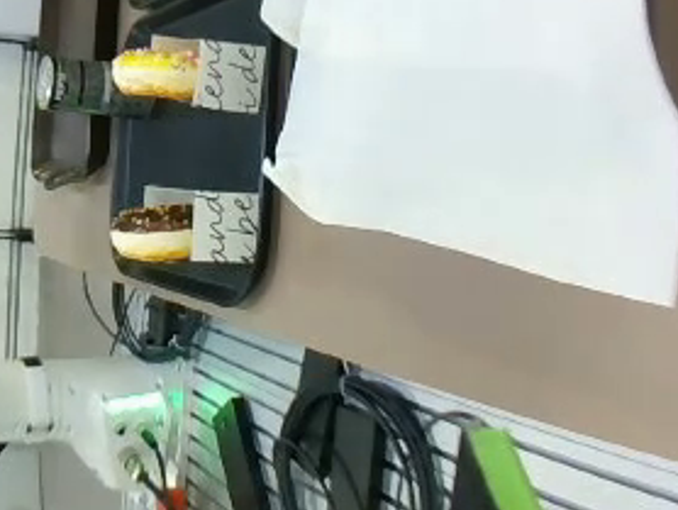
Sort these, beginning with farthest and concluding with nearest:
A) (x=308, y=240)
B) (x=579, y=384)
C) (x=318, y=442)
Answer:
(x=318, y=442) → (x=308, y=240) → (x=579, y=384)

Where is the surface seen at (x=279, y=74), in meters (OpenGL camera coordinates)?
(-0.041, 0.130, -0.633)

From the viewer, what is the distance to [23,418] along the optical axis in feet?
3.688

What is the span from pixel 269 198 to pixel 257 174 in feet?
0.069

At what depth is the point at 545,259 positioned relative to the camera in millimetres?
374

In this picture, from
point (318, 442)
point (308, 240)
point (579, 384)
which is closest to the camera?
point (579, 384)

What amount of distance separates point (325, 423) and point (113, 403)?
39.4 cm

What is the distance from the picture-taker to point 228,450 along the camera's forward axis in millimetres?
989

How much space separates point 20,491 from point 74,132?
3276 mm

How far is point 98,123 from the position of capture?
3.198ft

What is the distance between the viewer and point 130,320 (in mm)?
1209

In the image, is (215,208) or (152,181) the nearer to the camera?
(215,208)

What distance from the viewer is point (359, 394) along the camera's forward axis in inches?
29.73

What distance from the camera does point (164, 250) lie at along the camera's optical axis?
668 millimetres

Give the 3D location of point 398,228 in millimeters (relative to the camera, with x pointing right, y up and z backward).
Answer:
(32, 14, -463)

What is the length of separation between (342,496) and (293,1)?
455 millimetres

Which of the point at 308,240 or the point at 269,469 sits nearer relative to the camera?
the point at 308,240

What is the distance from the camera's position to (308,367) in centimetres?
81.4

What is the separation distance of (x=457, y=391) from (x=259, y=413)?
0.516 metres

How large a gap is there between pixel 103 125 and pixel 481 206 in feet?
2.157

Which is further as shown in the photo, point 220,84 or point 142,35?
point 142,35

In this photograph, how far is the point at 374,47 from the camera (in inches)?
18.69

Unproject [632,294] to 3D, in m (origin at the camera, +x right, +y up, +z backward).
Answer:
(0.111, -0.015, -0.325)
